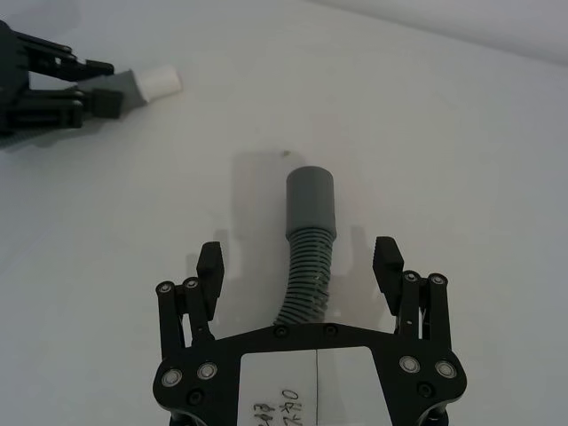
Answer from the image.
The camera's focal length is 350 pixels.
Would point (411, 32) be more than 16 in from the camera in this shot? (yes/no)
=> no
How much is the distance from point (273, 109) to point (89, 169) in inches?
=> 5.4 in
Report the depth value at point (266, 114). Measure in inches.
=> 10.3 in
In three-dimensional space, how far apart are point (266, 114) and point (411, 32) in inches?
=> 6.0 in
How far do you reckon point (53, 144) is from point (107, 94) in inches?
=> 2.5 in
